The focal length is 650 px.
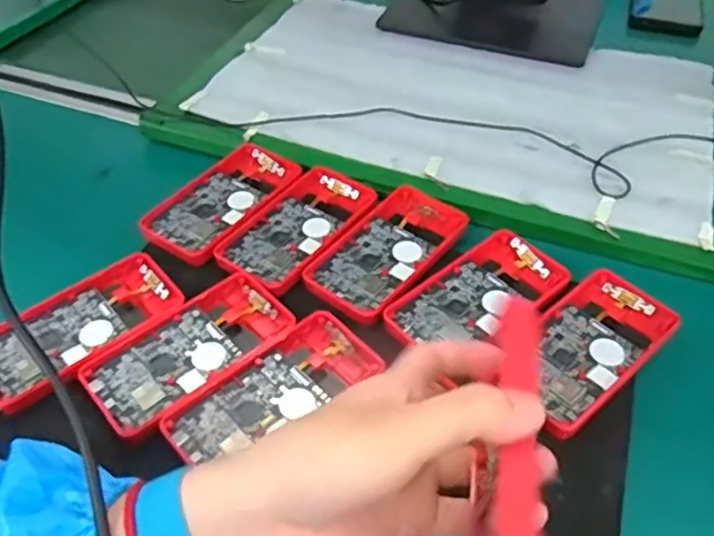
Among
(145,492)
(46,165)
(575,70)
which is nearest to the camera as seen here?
(145,492)

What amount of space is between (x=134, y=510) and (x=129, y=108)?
1.488 feet

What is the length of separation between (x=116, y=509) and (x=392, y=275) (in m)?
0.239

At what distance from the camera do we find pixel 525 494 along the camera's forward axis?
0.224 metres

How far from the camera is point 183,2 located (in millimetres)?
847

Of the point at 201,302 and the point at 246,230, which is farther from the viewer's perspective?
the point at 246,230

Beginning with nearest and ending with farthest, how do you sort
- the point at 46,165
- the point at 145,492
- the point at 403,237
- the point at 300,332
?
the point at 145,492
the point at 300,332
the point at 403,237
the point at 46,165

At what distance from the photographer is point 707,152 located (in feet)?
1.789

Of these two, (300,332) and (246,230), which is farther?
(246,230)

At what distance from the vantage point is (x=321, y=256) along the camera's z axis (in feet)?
1.480

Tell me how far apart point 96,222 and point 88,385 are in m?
0.294

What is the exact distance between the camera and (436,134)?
55.3cm

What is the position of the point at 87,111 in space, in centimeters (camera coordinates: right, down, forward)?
(-24.6, -14.2, 58.6)

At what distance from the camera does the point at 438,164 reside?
52.2cm

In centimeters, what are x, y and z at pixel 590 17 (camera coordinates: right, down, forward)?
(26.1, -28.0, 72.4)

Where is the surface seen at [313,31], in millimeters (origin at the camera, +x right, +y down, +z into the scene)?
(-47, -251, 684)

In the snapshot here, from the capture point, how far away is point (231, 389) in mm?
376

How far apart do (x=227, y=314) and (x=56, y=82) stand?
36.8 centimetres

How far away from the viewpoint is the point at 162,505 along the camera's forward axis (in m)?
0.261

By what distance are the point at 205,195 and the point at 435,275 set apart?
0.626ft

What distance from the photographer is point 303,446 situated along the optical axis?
0.782ft

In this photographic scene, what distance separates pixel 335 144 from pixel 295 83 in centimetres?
11.5

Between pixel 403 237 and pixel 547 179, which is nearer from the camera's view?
pixel 403 237
